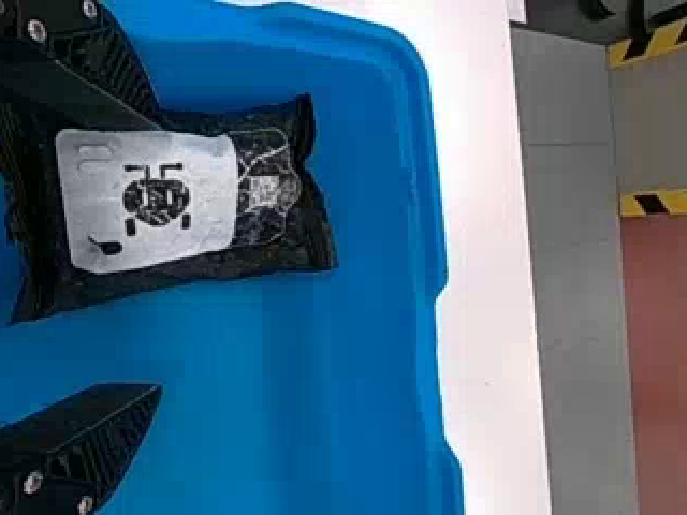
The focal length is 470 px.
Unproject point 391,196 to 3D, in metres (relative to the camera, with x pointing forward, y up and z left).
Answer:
(0.220, 0.029, -0.023)

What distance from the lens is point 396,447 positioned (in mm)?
238

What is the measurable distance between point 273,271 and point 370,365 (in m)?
0.070

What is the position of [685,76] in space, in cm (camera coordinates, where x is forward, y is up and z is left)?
(175.1, 67.9, -127.8)

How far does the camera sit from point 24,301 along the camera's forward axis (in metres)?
0.169

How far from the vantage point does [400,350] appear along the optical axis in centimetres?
22.9

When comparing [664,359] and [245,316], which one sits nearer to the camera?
[245,316]

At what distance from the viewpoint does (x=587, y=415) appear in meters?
1.914

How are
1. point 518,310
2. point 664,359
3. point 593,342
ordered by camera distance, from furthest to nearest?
1. point 664,359
2. point 593,342
3. point 518,310

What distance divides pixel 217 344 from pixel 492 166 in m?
0.247

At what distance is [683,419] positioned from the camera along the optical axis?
2479 mm

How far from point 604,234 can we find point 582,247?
0.553 feet

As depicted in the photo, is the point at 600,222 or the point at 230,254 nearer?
the point at 230,254

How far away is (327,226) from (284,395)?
0.100m

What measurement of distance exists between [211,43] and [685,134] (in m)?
2.127

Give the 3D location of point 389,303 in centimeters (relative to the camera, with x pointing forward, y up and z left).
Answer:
(22.9, -2.3, -2.2)

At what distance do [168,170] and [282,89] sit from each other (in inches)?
2.57

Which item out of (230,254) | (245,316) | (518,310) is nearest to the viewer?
(230,254)

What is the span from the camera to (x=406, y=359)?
0.227 m

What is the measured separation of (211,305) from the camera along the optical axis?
0.237 m

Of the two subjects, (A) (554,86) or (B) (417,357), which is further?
(A) (554,86)

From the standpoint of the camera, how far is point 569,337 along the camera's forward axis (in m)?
1.839

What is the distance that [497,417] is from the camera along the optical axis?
0.363 metres
